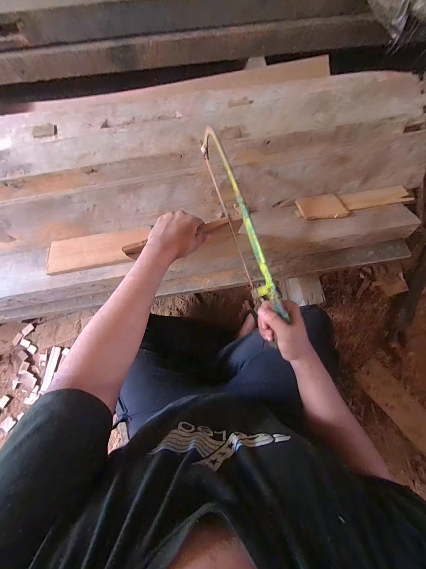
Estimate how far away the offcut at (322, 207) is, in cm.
58.1
